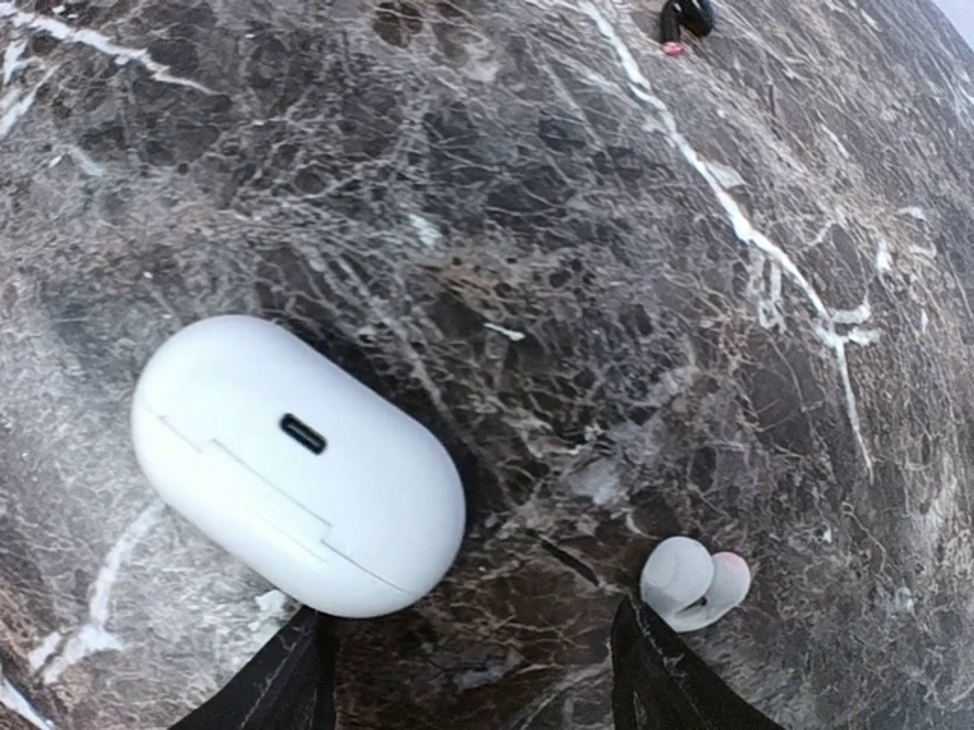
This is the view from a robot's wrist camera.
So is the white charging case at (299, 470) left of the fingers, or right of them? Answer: Left
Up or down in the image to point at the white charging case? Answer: Up
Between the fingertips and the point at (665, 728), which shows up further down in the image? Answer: The point at (665, 728)
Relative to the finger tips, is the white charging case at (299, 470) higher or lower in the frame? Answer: Higher
